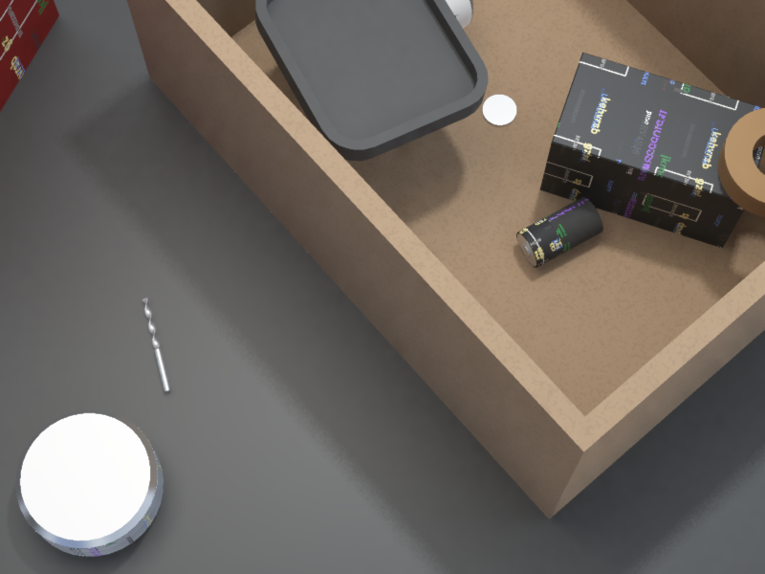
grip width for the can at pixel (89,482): 8.8 cm.
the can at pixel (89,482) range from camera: 91.3 cm.
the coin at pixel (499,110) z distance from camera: 103.2 cm.
